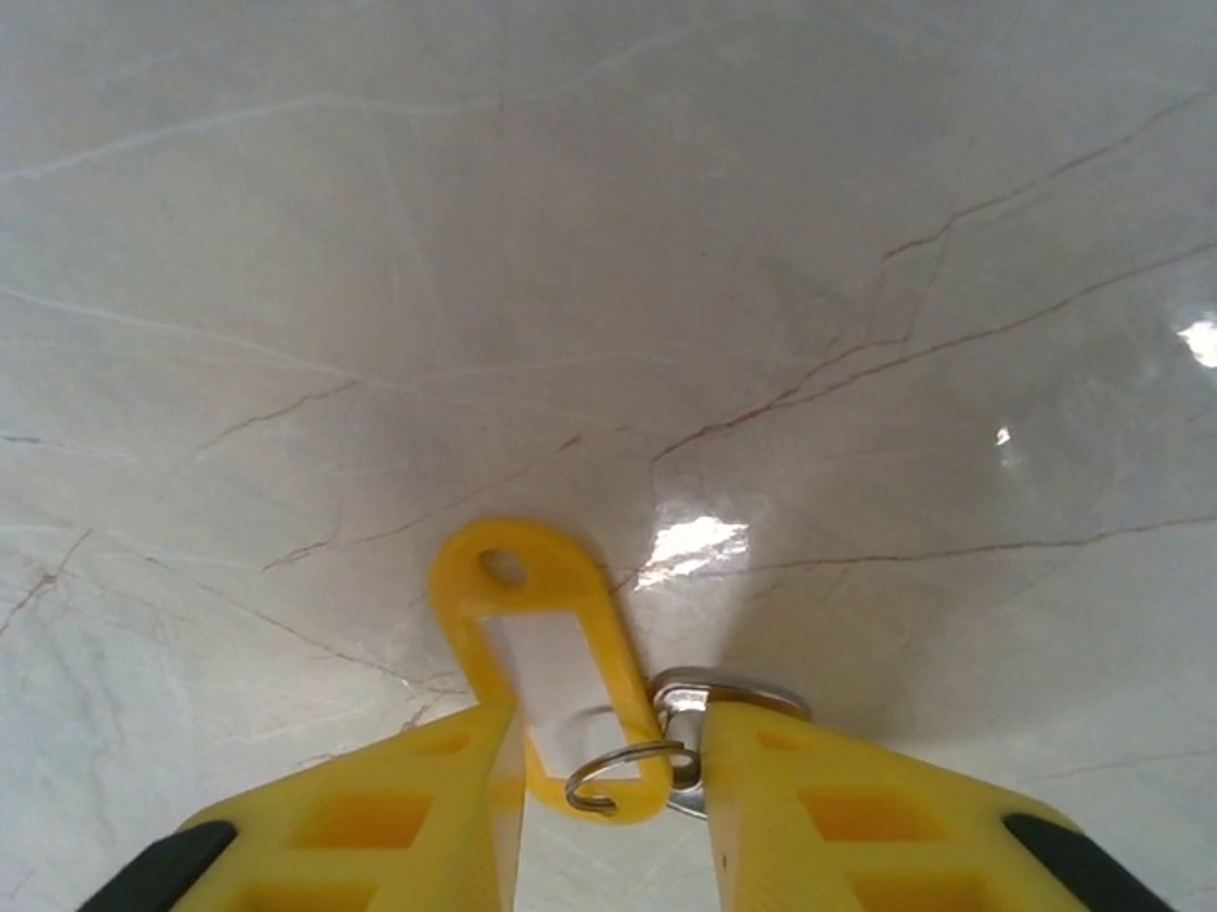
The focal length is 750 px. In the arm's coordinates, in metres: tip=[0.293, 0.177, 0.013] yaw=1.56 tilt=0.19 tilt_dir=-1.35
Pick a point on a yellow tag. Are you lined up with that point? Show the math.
Yellow tag: pixel (529, 622)
Spot straight below the gripper: (615, 721)
Offset right in the picture ≈ -0.010 m
Offset up in the picture ≈ 0.015 m
Picture right, in the arm's axes = (cos(yaw), sin(yaw)) = (cos(1.56), sin(1.56)) = (0.011, 1.000)
Picture up, in the arm's axes = (-sin(yaw), cos(yaw)) = (-1.000, 0.011)
Move = offset right × picture right + offset up × picture up = -0.010 × (0.011, 1.000) + 0.015 × (-1.000, 0.011) = (-0.015, -0.010) m
Target = tip + move = (0.293, 0.177) + (-0.015, -0.010) = (0.278, 0.167) m
Distance to move = √((-0.015)² + (-0.010)²) = 0.018 m
Lined up (within 0.02 m)? 0.018 < 0.02, so yes
